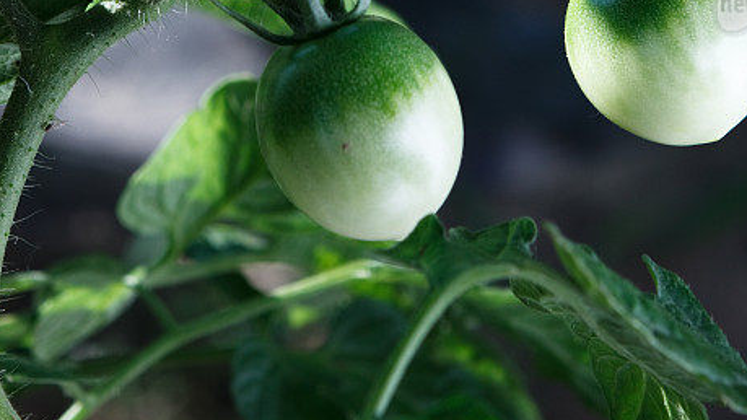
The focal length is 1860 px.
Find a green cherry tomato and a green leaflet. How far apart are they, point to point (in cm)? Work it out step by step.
Green cherry tomato: at (362, 129), depth ≈ 25.4 cm
Green leaflet: at (653, 329), depth ≈ 23.3 cm
Difference in the image plane ≈ 4.4 cm
Depth difference = 25.4 - 23.3 = 2.1 cm
Straight-line distance = √(difference in the image plane² + depth difference²) = √(4.4² + 2.1²) = 4.9 cm
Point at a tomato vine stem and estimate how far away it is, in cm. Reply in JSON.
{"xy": [139, 10], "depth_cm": 24.6}
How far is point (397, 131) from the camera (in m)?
0.26
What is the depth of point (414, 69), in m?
0.26
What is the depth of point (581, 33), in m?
0.27
